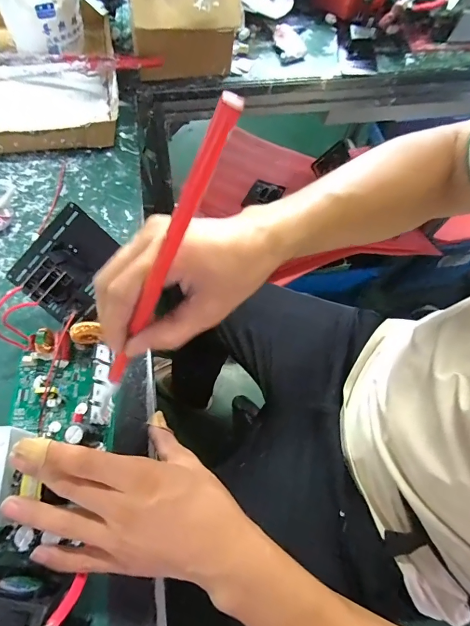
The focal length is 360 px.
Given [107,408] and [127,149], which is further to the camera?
[127,149]

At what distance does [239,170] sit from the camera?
40.06 inches

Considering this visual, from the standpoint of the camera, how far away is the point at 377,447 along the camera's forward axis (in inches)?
15.49

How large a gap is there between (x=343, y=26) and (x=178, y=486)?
2.387ft

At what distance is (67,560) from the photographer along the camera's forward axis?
0.243m

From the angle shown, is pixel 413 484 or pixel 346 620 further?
pixel 413 484

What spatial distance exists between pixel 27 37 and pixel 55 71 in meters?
0.070

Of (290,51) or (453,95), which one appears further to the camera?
(453,95)

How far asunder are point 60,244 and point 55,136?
217 mm

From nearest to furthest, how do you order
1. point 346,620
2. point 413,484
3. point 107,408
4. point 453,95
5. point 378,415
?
point 346,620 → point 107,408 → point 413,484 → point 378,415 → point 453,95

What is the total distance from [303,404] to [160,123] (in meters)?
0.504

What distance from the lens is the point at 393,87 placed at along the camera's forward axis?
1.971ft

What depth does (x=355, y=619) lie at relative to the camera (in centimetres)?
25.4

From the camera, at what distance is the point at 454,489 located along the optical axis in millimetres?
316

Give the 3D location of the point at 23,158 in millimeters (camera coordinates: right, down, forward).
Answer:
(-283, -206, 454)

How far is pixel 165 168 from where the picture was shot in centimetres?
68.3

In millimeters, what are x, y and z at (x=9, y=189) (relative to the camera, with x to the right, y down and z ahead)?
(-285, -156, 428)

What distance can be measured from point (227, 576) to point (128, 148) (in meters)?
0.489

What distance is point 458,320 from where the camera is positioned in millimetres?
370

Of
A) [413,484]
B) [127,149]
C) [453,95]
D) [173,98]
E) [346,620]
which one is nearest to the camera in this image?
[346,620]

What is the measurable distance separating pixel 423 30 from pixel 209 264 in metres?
0.689

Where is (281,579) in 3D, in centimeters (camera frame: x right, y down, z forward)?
(2.9, 17.8, 24.4)

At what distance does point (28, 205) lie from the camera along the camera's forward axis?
1.377 feet
